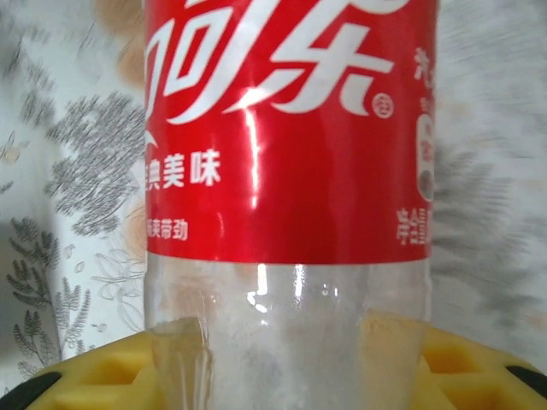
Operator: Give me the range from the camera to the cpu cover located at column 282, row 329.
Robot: I don't see any cpu cover in this image.
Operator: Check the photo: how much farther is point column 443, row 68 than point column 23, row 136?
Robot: 3.6 inches.
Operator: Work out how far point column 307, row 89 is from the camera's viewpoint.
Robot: 2.1 inches.
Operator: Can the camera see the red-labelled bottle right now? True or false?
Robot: True.
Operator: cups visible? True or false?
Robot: False.
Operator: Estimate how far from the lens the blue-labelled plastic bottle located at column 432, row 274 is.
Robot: I don't see any blue-labelled plastic bottle in this image.
